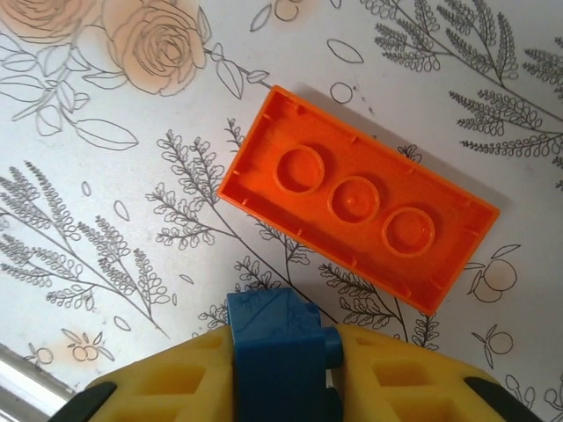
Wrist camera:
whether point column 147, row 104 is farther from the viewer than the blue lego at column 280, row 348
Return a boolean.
True

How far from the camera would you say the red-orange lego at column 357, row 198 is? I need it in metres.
0.089 metres

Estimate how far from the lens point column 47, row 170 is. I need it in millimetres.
107 millimetres

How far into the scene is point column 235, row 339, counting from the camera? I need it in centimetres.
7.8 centimetres

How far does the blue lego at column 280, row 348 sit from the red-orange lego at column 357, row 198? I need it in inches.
1.6 inches

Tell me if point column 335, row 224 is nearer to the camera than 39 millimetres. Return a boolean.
False

